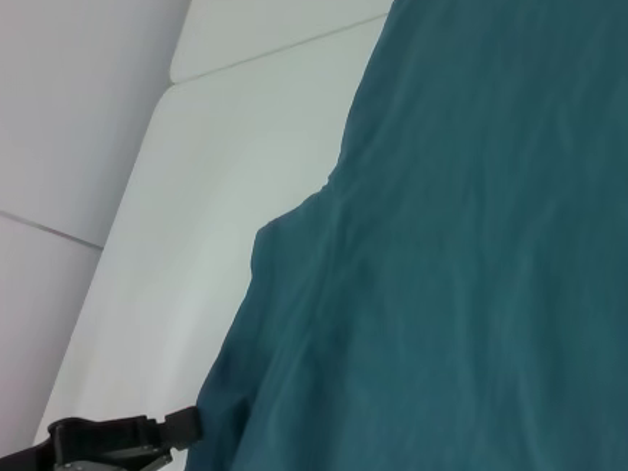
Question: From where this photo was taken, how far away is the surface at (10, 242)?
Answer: Close to 821mm.

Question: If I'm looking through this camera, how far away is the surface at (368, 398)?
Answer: Roughly 450mm.

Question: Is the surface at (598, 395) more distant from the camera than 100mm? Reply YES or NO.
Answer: YES

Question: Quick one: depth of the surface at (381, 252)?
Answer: About 483mm.

